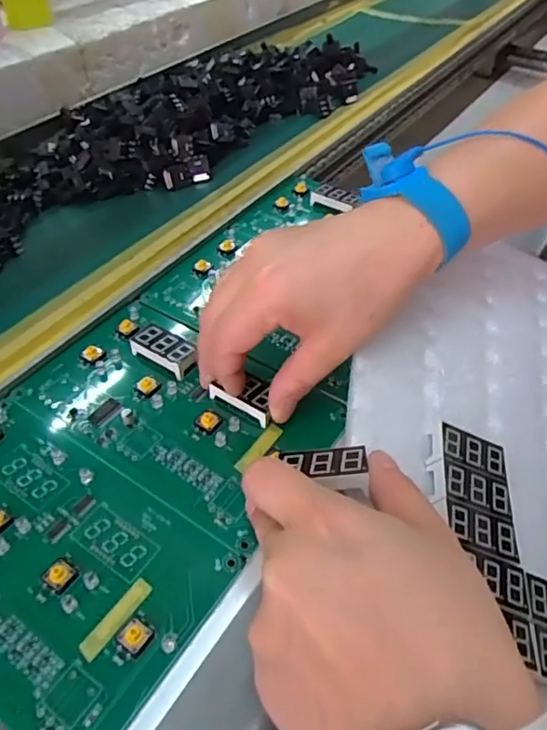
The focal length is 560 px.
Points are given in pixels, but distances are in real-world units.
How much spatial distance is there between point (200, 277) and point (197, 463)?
152mm

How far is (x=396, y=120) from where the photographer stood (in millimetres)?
617

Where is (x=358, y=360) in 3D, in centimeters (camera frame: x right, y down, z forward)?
(4.3, -0.2, 28.0)

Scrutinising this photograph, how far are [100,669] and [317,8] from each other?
0.80 m

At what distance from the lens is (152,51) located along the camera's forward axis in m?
0.63

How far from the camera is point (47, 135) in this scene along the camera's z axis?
488 millimetres

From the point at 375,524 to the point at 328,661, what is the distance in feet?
0.14

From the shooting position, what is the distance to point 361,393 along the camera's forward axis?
0.888 ft

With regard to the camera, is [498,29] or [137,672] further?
[498,29]

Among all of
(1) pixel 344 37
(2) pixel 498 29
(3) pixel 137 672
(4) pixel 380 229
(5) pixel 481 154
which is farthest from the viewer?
(2) pixel 498 29

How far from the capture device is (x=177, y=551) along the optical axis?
0.25 meters

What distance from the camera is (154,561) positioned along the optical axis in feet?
0.82

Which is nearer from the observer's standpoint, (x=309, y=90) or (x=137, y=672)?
(x=137, y=672)

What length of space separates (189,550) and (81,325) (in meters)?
0.16

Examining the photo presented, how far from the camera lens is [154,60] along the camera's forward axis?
0.63 meters

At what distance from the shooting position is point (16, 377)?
318 millimetres

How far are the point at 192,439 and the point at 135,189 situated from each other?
0.25 metres

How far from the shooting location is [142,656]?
0.22 m

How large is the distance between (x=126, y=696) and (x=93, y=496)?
0.09 meters

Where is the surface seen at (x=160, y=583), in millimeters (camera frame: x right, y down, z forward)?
(-50, 96, 243)

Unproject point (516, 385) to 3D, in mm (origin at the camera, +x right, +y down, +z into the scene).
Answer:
(135, 12, 309)

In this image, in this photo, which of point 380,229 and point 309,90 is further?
point 309,90

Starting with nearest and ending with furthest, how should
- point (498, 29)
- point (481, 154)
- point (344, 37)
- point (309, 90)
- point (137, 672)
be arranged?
1. point (137, 672)
2. point (481, 154)
3. point (309, 90)
4. point (344, 37)
5. point (498, 29)
